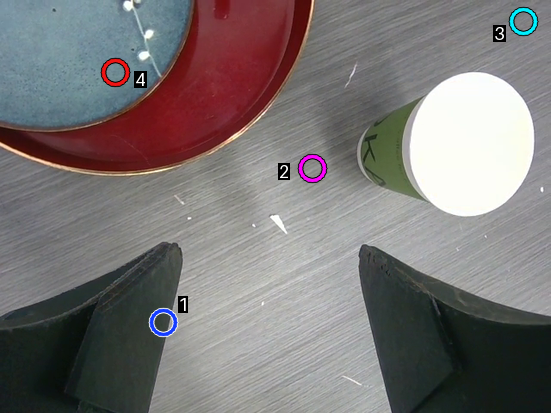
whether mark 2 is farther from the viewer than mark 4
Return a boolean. True
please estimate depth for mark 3 Somewhere near 326 millimetres.
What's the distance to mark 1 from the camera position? I'd estimate 126 millimetres.
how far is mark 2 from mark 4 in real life The distance is about 173 millimetres.
